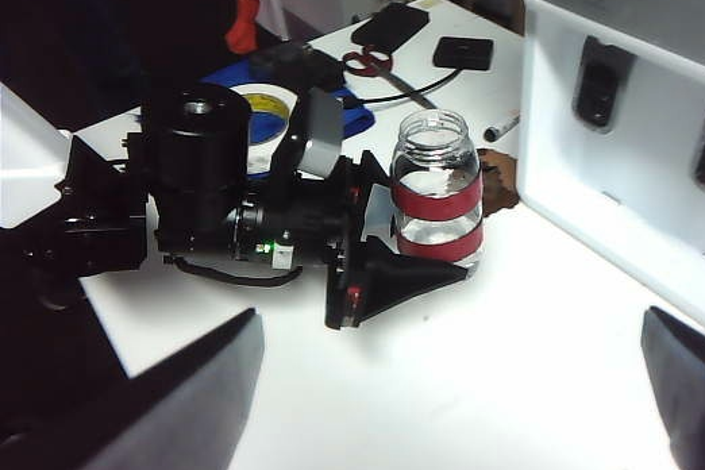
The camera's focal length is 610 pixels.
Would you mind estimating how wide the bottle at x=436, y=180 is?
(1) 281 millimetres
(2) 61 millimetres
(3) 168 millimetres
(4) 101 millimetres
(2) 61 millimetres
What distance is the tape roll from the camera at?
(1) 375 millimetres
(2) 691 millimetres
(2) 691 millimetres
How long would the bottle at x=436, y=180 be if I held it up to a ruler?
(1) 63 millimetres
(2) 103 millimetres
(2) 103 millimetres
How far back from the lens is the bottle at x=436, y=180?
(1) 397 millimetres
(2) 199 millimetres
(1) 397 millimetres
